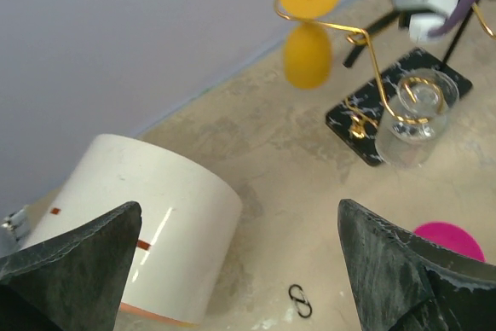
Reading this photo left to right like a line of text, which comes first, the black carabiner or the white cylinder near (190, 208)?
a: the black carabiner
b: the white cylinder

b

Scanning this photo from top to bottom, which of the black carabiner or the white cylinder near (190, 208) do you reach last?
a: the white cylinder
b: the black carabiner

b

